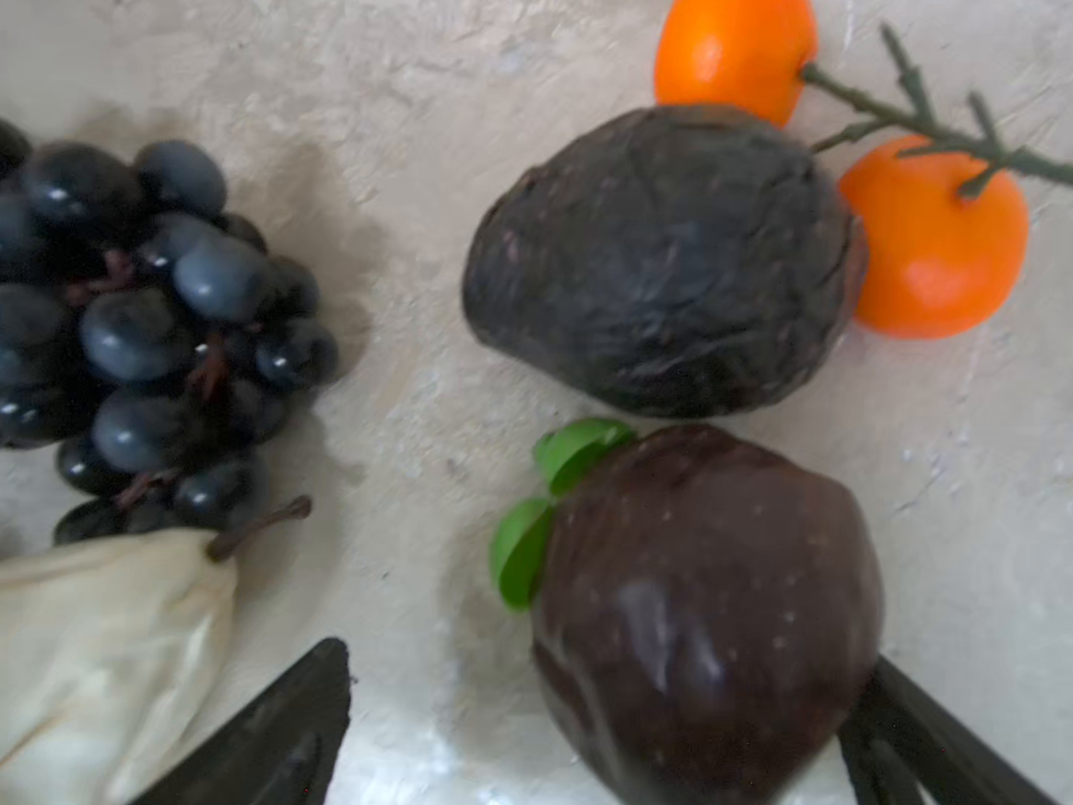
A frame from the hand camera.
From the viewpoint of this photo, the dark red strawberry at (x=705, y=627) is 6.1 centimeters away.
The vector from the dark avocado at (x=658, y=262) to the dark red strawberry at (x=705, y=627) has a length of 4.9 centimeters.
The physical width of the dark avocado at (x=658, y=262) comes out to 6.7 centimeters.
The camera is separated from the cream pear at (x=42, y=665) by 8.2 centimeters.
